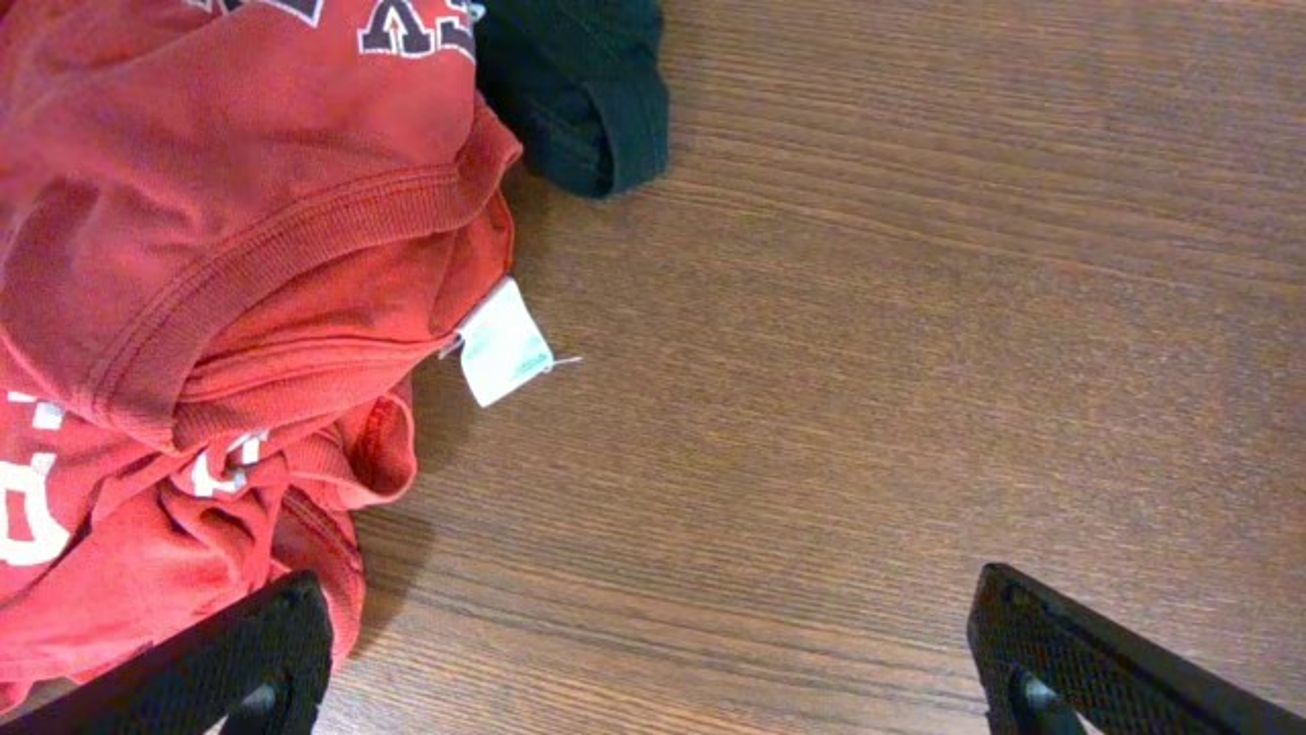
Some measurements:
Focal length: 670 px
Judging by the image, how wide do you think the small white label near (505,348) is, in cm?
Approx. 2.9 cm.
